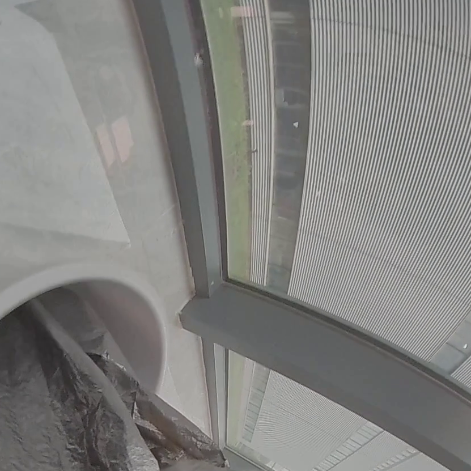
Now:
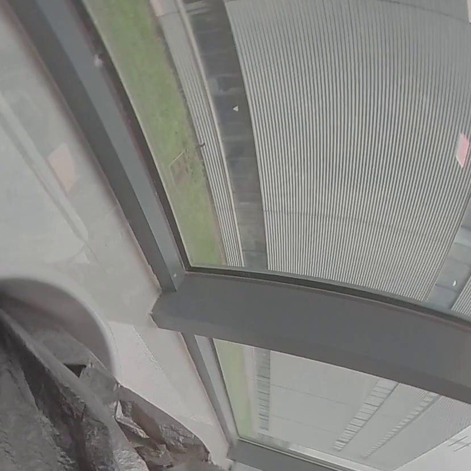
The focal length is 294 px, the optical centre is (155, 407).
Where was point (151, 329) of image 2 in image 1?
[175, 328]
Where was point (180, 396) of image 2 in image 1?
[180, 394]
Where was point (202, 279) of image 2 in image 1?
[233, 292]
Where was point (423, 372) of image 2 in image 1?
[413, 430]
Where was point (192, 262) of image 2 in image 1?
[230, 274]
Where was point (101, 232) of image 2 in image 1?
[152, 224]
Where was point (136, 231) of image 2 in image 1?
[183, 231]
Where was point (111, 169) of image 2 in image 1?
[178, 167]
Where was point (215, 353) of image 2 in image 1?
[226, 363]
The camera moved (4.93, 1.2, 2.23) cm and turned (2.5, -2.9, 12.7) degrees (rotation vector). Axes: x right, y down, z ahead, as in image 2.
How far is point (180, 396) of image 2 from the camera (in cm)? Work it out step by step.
Match in image 1: (180, 394)
Lens distortion: small
Without the rotation = (180, 394) rotated by (-2.5, 2.9, -12.7) degrees = (193, 400)
Parallax in x = 193 - 180 = 13 px
Pixels from centre = 193 - 155 = 38 px
Depth = (focal length * move right - pixels from centre * move ahead) / parallax = (294 * 4.93 - 38 * 2.23) / 13 = (1449.42 - 84.74) / 13 = 1364.68 / 13 = 105.0 cm
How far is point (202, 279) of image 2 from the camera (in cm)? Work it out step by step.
Match in image 1: (233, 292)
Lens distortion: too large to triangulate
Estimated depth ~ 66.3 cm
